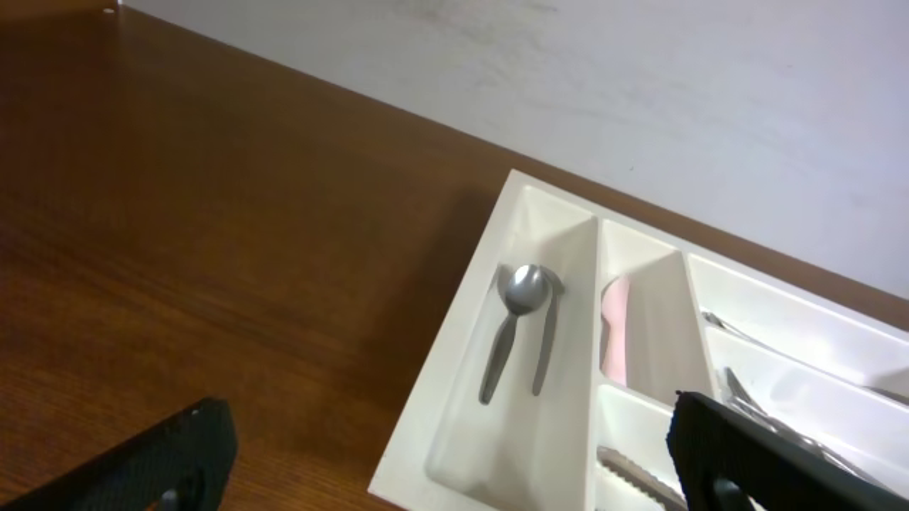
What is the projected distance from the fingertips to the spoon @ (x=529, y=284) along the approach direction? Tell me briefly.
Looks like 243 millimeters.

What's the left-right separation from the fingertips to the spoon @ (x=529, y=284)? Answer in a sentence.
My estimate is 57 millimeters to the right.

